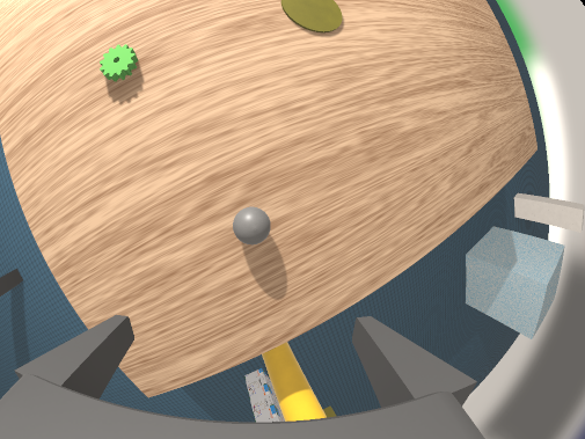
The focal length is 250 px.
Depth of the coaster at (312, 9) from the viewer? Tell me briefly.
Estimated at 27.6 cm.
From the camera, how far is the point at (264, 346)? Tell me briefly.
It's 32.8 cm away.
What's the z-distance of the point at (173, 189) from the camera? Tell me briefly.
Maybe 26.1 cm.
